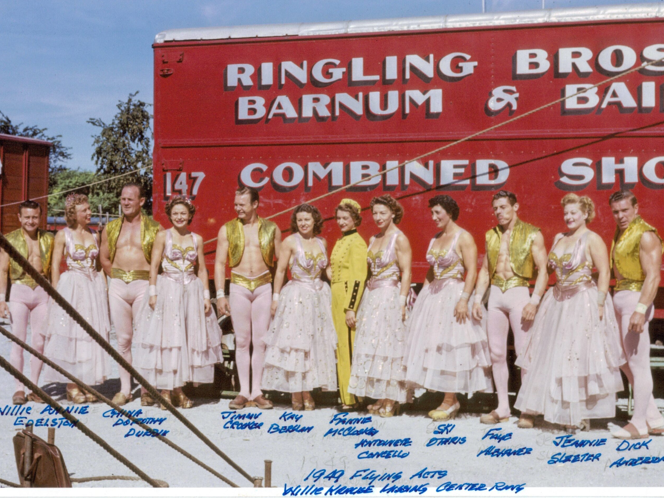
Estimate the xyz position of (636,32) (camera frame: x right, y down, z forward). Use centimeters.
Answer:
(232, -166, 514)

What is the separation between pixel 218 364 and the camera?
6173 mm

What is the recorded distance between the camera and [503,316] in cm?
502

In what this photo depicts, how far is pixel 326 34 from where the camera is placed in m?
5.59

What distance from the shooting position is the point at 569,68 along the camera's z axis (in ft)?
17.2

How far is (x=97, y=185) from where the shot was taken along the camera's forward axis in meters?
19.1

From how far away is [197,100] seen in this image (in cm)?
579

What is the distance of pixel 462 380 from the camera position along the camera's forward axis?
4.98m

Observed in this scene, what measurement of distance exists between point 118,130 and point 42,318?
10163 mm

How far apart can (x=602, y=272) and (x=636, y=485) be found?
1.43m

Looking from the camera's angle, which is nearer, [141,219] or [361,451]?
[361,451]

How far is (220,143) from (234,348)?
2038 mm

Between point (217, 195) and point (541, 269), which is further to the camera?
point (217, 195)

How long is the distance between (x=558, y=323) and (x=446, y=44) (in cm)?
238

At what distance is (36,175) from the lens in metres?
13.5

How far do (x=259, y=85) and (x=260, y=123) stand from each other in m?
0.31

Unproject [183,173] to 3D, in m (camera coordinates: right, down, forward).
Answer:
(-1.29, -0.65, 5.83)

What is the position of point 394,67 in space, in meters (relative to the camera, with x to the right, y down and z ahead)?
(0.51, -1.48, 5.47)

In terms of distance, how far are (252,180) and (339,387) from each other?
6.19 feet

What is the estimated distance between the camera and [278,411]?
211 inches

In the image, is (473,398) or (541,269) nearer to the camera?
(541,269)
